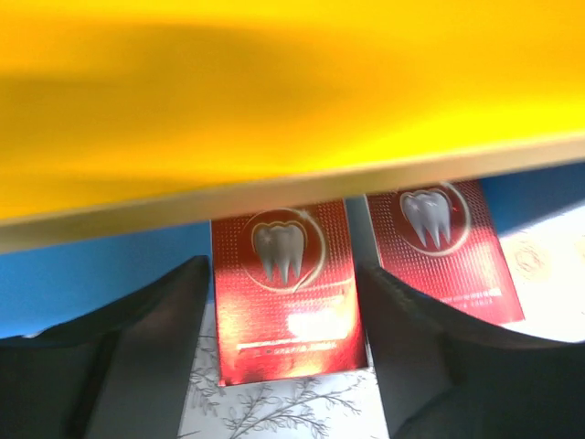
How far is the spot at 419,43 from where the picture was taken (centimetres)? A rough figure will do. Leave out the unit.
6
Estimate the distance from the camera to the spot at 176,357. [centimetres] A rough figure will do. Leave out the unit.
11
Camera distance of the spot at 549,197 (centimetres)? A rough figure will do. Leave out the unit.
13
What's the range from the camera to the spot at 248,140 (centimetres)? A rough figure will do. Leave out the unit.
5
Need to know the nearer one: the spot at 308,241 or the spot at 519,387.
spot at 519,387
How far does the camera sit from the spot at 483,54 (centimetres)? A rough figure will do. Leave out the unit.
6
